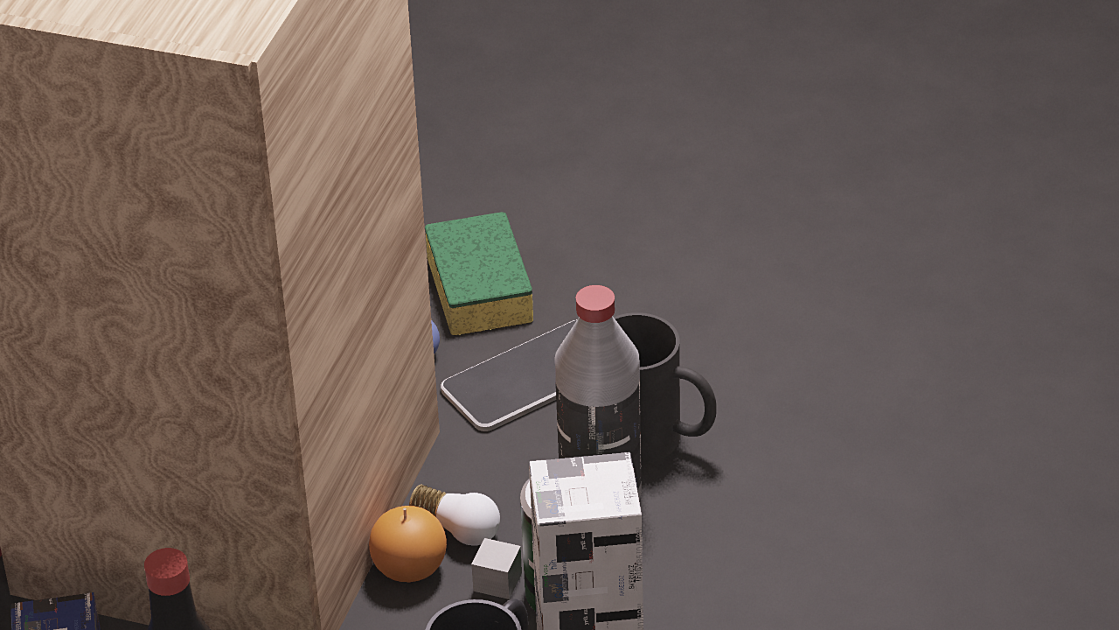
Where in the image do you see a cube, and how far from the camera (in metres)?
(496, 568), 2.420 metres

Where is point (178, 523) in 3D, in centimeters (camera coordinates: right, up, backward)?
(-28.8, -15.8, -233.7)

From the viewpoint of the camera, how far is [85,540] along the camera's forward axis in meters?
2.38

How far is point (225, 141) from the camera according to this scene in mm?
2070

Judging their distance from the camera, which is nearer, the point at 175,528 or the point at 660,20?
the point at 175,528

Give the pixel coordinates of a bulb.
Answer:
(460, 513)

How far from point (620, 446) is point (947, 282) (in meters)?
0.41

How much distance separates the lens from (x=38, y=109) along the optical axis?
2106 millimetres

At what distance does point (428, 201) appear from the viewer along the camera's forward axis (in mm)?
2822

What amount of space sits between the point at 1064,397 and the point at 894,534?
0.22 meters

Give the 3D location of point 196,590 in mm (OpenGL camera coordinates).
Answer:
(-280, -212, -2381)

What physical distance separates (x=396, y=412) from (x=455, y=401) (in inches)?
5.91

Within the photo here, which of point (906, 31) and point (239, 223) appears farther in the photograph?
point (906, 31)

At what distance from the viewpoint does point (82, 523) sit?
2372 mm

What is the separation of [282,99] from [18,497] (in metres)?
0.47

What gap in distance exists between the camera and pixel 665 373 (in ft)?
8.19

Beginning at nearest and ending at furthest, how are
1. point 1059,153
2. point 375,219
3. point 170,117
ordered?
point 170,117
point 375,219
point 1059,153

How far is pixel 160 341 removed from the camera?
7.267 feet

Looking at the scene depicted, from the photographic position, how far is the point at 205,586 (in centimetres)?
237.4
